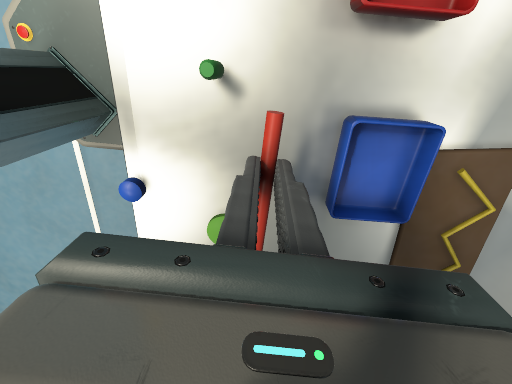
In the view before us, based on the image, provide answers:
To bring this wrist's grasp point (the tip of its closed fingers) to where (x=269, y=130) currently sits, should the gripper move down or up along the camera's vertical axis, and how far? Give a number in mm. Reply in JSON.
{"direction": "up", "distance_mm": 29}

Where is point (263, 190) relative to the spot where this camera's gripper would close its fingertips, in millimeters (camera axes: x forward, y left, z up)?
(2, 3, -17)

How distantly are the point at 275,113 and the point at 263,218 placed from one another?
0.093m

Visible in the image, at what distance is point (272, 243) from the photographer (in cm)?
33.2

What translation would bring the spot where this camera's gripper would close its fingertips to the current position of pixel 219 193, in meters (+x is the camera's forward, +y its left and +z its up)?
(0.093, 0.055, -0.020)

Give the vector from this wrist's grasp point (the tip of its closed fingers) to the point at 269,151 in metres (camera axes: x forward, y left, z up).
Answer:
(-0.014, -0.001, 0.014)

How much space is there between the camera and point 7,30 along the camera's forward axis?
2.438 ft

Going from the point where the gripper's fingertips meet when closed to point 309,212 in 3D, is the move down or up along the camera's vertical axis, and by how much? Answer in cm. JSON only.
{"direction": "down", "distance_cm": 2.9}

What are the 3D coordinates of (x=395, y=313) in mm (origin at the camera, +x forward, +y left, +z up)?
(63, -37, -32)

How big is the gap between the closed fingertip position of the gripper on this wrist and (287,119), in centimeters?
8.1

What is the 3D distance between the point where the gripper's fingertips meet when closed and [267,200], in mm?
27

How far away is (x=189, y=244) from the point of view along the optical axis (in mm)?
78

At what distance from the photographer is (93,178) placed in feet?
4.110

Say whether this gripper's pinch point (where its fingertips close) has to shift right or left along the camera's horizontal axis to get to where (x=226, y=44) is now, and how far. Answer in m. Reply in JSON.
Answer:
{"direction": "left", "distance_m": 0.038}

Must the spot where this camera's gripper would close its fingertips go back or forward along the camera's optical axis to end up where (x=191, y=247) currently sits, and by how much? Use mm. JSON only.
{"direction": "back", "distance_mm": 130}

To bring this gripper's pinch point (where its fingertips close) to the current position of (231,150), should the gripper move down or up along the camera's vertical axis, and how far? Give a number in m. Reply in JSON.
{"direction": "up", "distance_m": 0.029}

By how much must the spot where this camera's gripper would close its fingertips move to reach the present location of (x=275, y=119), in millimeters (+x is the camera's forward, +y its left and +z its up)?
(-25, -5, 36)

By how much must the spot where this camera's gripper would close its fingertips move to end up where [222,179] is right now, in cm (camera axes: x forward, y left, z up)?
(8.4, 5.0, -0.3)
